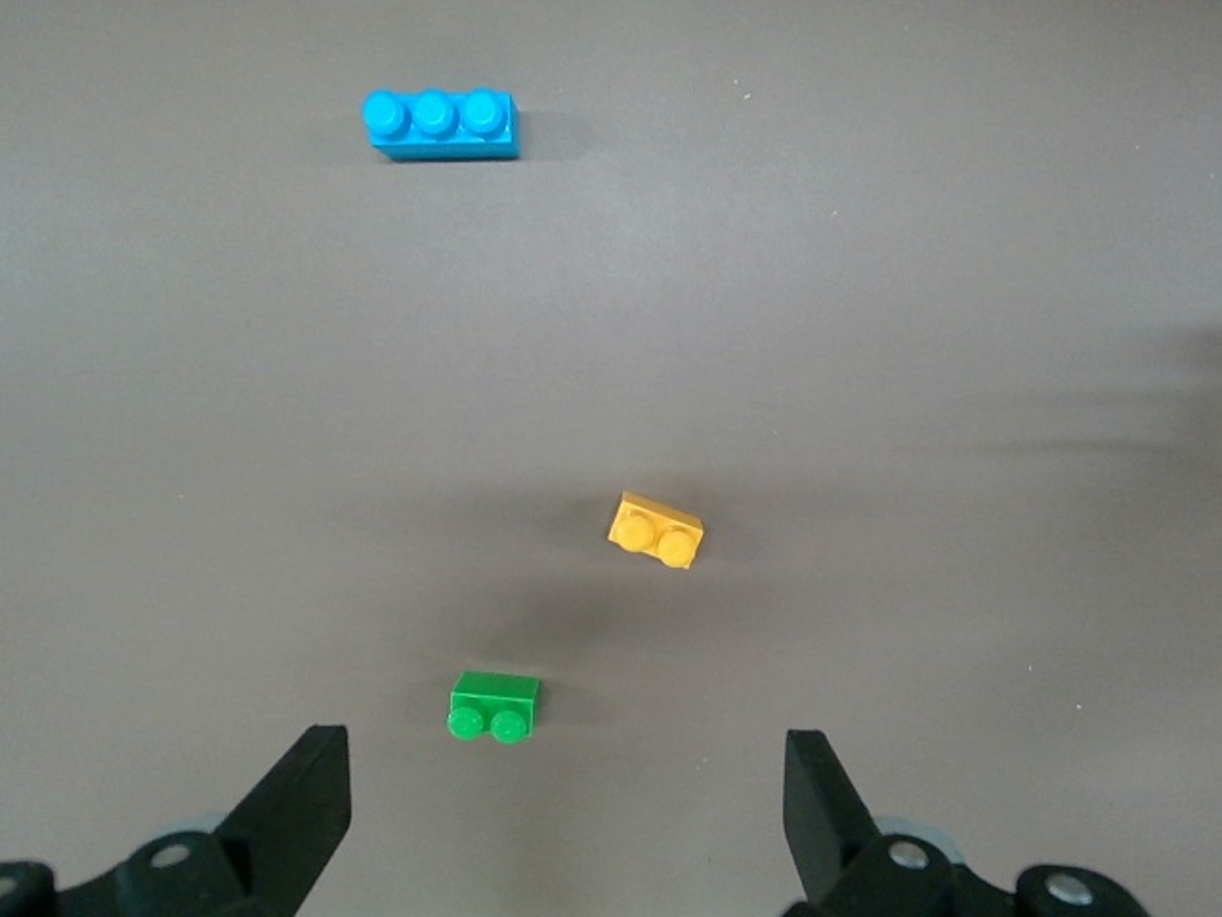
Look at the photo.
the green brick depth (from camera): 548 millimetres
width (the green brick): 67 millimetres
